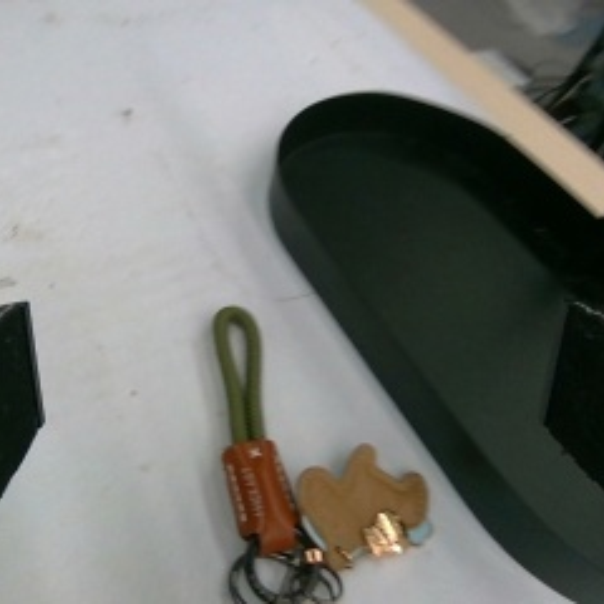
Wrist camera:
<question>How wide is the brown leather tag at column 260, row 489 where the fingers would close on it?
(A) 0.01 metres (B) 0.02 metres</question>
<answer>B</answer>
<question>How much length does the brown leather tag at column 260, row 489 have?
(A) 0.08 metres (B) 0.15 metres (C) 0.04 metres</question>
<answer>C</answer>
